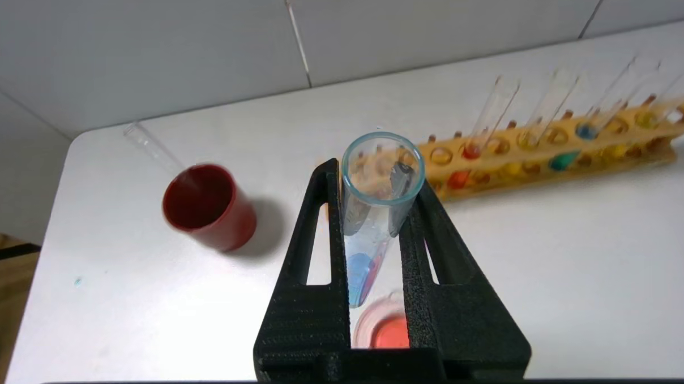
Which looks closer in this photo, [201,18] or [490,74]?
[201,18]

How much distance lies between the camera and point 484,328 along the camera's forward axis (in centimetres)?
7.1

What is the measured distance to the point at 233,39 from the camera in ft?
1.51

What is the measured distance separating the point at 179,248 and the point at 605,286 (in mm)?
497

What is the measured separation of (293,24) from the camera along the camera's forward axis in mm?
454

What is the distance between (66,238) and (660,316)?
0.71 metres

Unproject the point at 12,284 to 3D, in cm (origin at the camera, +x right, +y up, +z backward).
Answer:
(-119.5, -33.7, -130.5)

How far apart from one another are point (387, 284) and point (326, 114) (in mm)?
261

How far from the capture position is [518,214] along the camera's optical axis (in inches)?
17.17

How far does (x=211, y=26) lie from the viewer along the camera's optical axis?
0.44m

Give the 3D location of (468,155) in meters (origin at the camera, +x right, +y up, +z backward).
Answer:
(0.131, 0.038, -0.379)

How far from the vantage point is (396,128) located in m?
0.51

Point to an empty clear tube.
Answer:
(149, 143)

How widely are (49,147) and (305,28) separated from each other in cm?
49.2

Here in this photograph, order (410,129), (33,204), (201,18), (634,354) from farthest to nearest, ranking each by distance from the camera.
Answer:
(33,204), (410,129), (201,18), (634,354)

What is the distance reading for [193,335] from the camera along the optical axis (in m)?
0.42

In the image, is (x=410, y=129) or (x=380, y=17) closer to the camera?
(x=380, y=17)

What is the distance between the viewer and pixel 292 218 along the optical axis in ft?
1.54
